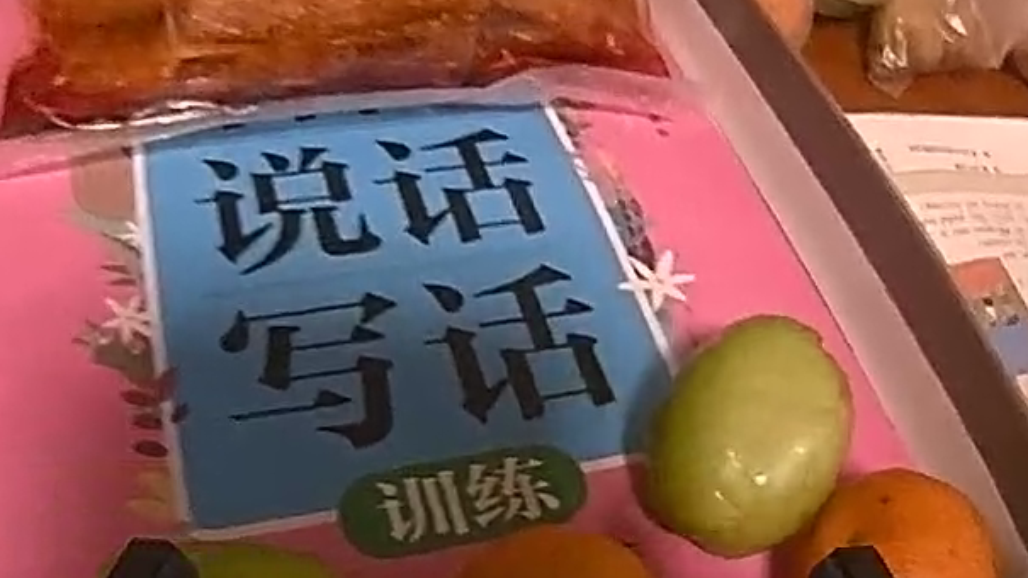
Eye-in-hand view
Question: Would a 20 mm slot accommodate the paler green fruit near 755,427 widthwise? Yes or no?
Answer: no

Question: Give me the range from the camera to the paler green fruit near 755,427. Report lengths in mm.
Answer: 191 mm

